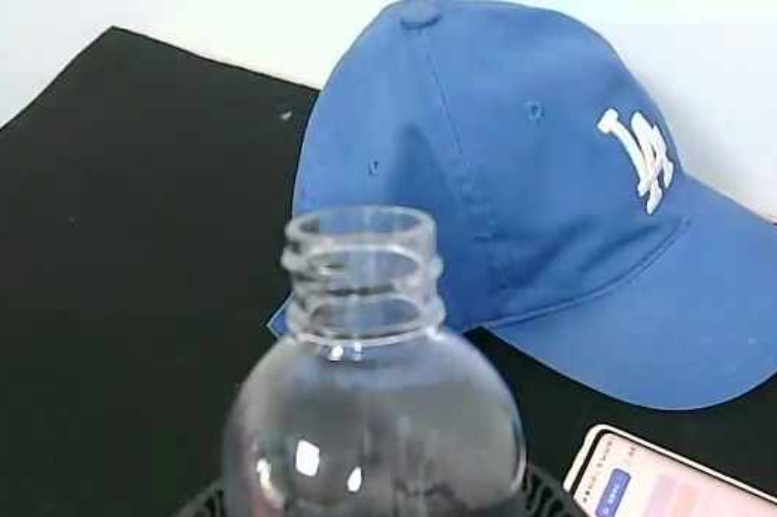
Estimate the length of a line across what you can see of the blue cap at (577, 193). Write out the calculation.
Actual span ≈ 11.6 cm
Endpoints: (484, 327), (647, 94)
Apparent span = √((647 − 484)² + (327 − 94)²) = 284 px
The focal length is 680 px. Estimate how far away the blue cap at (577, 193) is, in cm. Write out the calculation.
Distance = focal length × actual span / apparent span = 680 × 11.6 / 284 = 27.8 cm
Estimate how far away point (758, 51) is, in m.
0.32
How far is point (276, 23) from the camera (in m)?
0.43
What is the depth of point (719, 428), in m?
0.28
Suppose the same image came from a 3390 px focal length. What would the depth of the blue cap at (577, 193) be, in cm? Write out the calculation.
Distance = focal length × actual span / apparent span = 3390 × 11.6 / 284 = 138.5 cm
